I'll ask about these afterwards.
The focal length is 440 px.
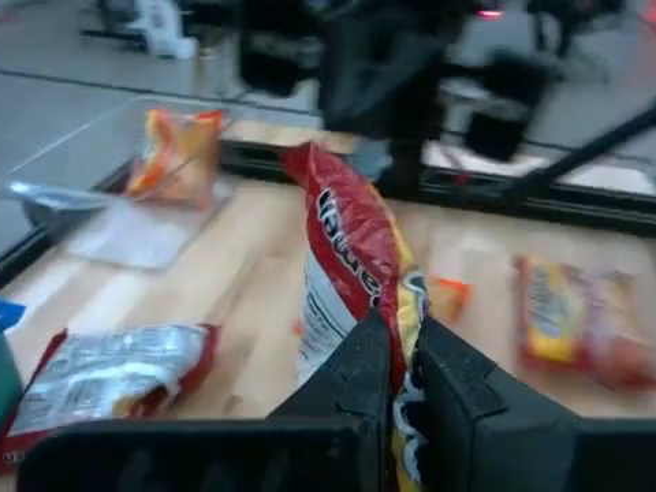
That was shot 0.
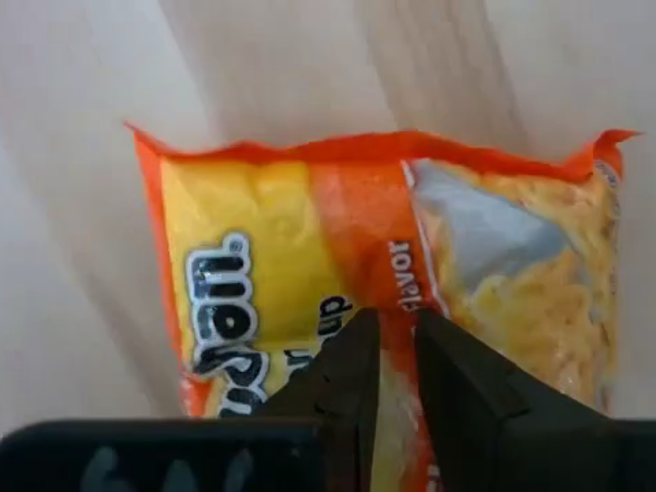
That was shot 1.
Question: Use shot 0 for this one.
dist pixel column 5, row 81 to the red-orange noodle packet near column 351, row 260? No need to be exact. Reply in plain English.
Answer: ~429 cm

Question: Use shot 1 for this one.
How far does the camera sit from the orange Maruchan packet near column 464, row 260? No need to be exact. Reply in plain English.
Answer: It's roughly 10 cm from the lens.

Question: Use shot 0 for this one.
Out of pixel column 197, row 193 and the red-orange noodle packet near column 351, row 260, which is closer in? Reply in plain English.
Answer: Should be the red-orange noodle packet near column 351, row 260.

